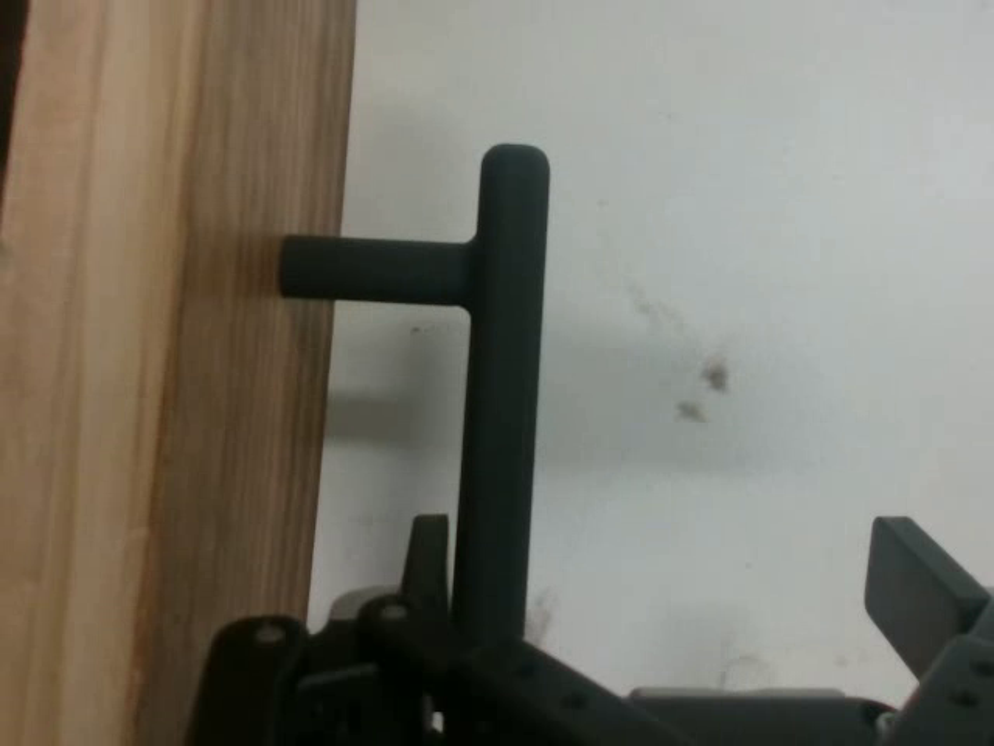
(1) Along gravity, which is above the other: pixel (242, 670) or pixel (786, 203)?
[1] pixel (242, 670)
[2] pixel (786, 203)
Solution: [1] pixel (242, 670)
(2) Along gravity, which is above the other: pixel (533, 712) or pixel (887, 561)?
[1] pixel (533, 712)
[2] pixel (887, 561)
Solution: [1] pixel (533, 712)
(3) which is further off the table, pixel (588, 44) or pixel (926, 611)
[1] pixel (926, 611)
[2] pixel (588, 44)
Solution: [1] pixel (926, 611)
